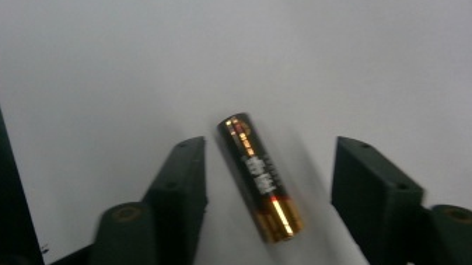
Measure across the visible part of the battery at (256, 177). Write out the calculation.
Real size ≈ 5.0 cm
Endpoints: (227, 118), (287, 238)
Size in the image = √((287 - 227)² + (238 - 118)²) = 134 px
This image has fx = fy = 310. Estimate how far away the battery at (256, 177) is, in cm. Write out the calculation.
Distance = focal length × real size / size in the image = 310 × 5.0 / 134 = 11.6 cm
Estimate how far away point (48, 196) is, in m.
0.128
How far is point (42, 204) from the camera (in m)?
0.127
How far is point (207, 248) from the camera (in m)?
0.121
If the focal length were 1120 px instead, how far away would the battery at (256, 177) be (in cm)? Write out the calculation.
Distance = focal length × real size / size in the image = 1120 × 5.0 / 134 = 41.8 cm
